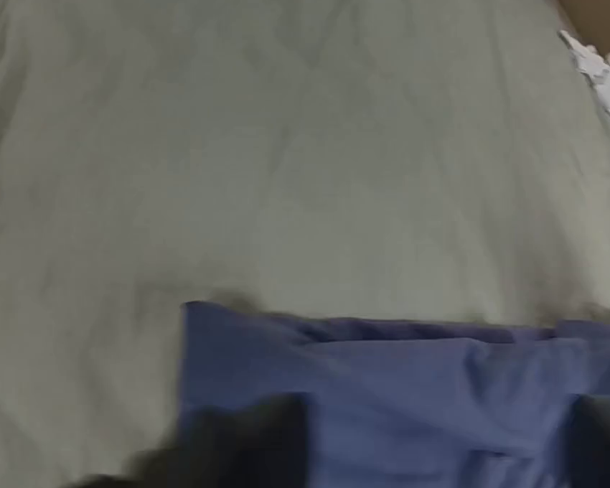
Operator: Would you say point (467, 209) lies more than 6.3 inches from where the camera is? Write 1 for yes and 0 for no.
Robot: 1
Operator: is point (401, 470) nearer to camera compared to point (511, 314)
Write 1 for yes and 0 for no.
Robot: 1
Operator: Which of these is closer to the viewer: point (220, 336) or point (165, 191)? Reply in plain English.
Robot: That's point (220, 336).
Operator: How far into the scene is point (278, 112), counting from the camera? Roughly is fine. Reply in plain English.
Robot: 12 inches or so.
Operator: distance point (265, 133) and point (220, 336)
Roughly is fine. Reply in plain English.
Robot: 6 inches or so.
Operator: From where this photo was taken, how far away is point (265, 133)? Roughly is fine. Reply in plain English.
Robot: It's about 11 inches away.
